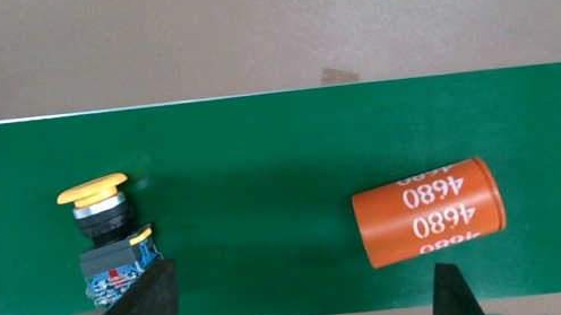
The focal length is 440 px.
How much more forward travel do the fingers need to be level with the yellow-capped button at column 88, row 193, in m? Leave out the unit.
0.105
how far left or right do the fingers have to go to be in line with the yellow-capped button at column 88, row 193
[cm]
left: 14.2
